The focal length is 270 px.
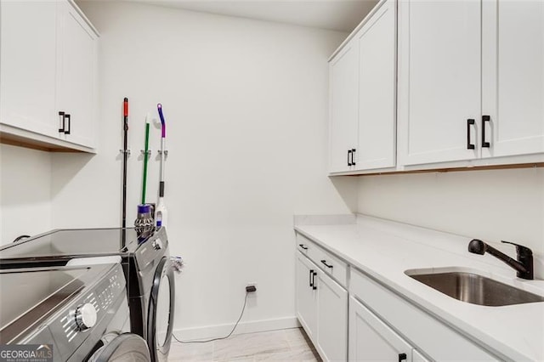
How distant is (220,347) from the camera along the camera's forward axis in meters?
2.04

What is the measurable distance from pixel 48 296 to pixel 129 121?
1593 mm

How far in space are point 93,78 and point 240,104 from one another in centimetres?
106

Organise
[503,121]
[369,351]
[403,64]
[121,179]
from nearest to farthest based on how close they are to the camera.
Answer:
[503,121] < [369,351] < [403,64] < [121,179]

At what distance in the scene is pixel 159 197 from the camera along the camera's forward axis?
6.79 feet

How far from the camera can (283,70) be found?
2318 mm

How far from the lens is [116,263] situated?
1.01m

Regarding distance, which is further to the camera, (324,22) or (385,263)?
(324,22)

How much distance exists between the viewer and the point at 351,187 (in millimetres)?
2471

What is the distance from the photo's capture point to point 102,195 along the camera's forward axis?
6.60 feet

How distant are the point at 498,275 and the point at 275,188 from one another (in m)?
1.53

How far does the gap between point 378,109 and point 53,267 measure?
5.69 feet

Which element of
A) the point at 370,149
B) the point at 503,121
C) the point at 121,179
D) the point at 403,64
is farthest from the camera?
the point at 121,179

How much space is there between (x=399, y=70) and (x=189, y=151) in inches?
60.6

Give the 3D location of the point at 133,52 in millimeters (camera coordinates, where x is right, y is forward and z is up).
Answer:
(-1048, 2055, 971)

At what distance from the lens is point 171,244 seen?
82.7 inches

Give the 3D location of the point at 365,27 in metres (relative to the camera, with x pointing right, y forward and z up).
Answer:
(0.60, 1.76, 0.99)

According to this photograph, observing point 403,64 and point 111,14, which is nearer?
point 403,64

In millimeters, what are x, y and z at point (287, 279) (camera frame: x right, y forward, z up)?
(135, 2332, -840)

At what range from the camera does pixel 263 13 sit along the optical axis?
216cm

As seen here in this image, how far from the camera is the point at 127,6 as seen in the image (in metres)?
2.04

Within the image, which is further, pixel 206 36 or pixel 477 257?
pixel 206 36

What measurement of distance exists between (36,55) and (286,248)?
201cm
